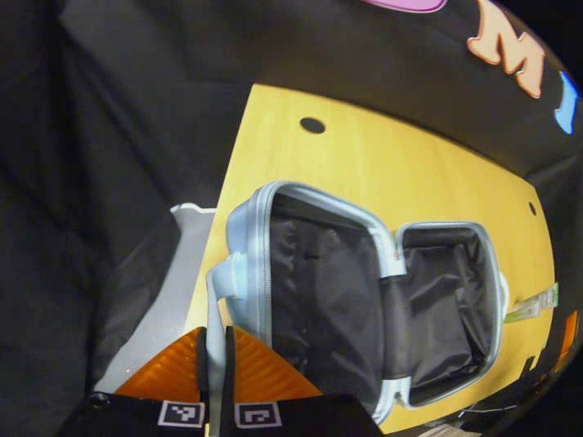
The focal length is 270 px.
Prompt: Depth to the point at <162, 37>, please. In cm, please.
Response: 37.1cm.

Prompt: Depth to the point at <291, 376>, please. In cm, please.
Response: 9.2cm.

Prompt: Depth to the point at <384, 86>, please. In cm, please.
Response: 51.2cm.

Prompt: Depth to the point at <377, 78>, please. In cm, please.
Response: 49.2cm.

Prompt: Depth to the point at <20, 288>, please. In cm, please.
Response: 25.3cm.

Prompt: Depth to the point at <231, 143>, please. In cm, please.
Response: 73.4cm.

